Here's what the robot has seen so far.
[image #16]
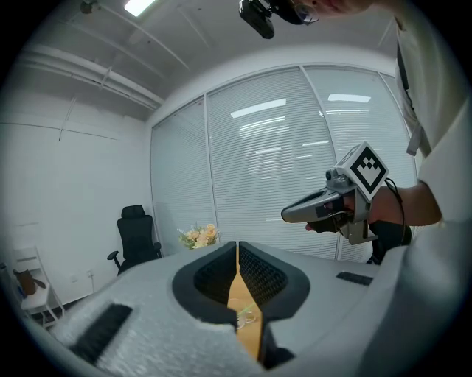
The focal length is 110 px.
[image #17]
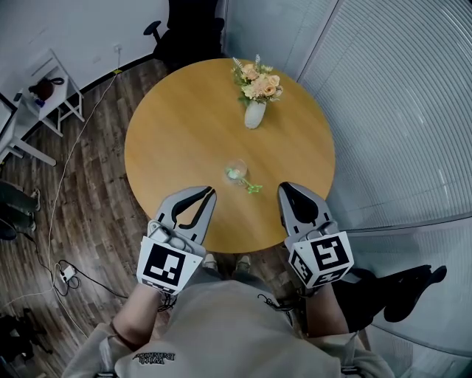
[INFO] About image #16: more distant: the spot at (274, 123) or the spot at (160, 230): spot at (160, 230)
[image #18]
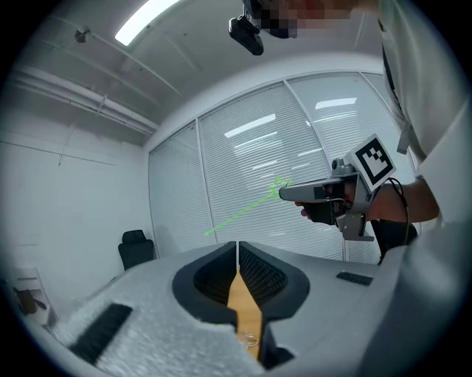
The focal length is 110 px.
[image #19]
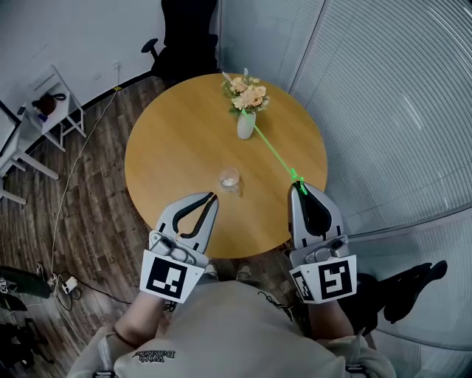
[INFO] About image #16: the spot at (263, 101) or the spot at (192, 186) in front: spot at (263, 101)
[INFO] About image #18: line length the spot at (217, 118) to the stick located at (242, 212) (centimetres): 104.6
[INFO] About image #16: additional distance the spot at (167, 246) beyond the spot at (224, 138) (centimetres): 36.3
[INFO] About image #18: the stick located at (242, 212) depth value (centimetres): 93.3
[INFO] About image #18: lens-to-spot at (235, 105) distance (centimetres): 105.8
